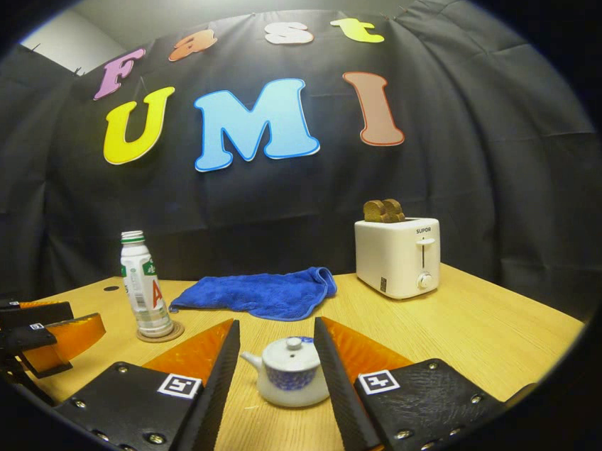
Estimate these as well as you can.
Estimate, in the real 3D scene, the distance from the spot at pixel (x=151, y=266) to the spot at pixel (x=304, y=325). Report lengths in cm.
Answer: 25.6
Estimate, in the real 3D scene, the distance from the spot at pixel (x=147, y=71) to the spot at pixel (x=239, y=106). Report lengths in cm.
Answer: 48.0
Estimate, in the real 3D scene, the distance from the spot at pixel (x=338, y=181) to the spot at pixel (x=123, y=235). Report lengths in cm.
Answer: 52.5
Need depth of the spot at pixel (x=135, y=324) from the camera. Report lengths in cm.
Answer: 30.2
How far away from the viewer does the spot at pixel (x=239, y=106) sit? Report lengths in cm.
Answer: 56.5
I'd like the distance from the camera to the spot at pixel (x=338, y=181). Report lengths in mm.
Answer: 609
